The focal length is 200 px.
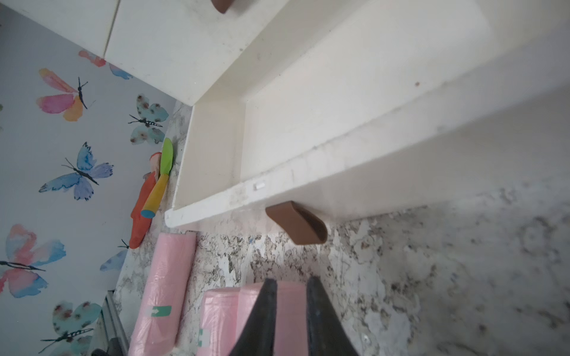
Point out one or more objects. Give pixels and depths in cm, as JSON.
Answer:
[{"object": "green toy shovel", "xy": [166, 157], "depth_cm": 48.0}, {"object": "orange glove", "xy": [138, 232], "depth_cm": 43.9}]

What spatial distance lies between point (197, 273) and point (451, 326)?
0.265 meters

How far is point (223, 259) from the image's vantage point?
0.235m

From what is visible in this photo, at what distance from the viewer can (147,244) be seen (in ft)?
1.423

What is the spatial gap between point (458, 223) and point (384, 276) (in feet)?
0.158

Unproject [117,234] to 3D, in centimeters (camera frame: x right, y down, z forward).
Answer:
(-47.7, 15.3, 56.3)

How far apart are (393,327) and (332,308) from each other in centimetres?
6.5

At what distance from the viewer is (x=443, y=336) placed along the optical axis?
0.317 feet

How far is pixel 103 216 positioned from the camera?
0.545m

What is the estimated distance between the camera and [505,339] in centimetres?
8.4

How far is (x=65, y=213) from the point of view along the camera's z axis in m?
0.496

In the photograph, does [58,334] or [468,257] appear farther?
[58,334]

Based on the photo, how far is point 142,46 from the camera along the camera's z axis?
163 mm

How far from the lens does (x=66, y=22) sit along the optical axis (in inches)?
5.64

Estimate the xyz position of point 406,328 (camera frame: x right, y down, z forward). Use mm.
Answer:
(64, 76, 107)

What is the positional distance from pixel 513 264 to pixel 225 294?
165 mm

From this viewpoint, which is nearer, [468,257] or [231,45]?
[468,257]

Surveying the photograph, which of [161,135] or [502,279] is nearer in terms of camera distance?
[502,279]
